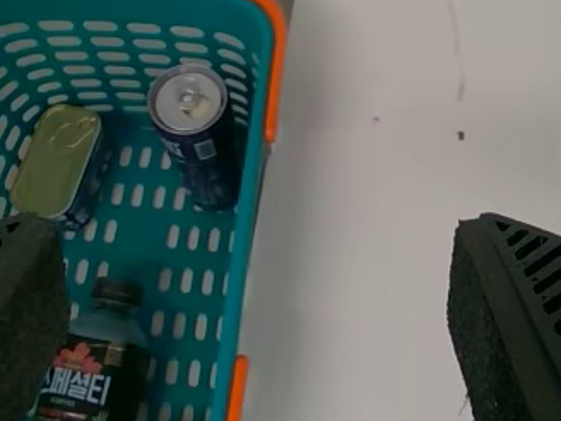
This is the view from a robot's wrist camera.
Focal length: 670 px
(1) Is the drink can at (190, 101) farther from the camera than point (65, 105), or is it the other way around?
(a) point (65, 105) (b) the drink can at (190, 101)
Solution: a
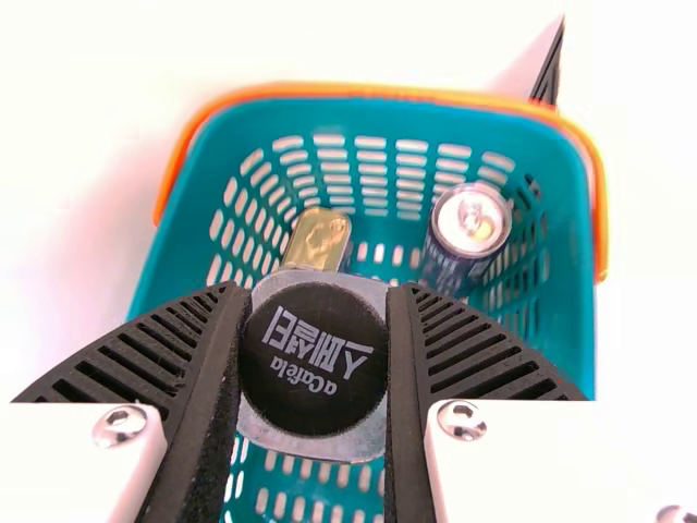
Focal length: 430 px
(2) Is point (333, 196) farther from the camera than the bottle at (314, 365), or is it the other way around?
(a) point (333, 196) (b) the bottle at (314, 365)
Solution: a
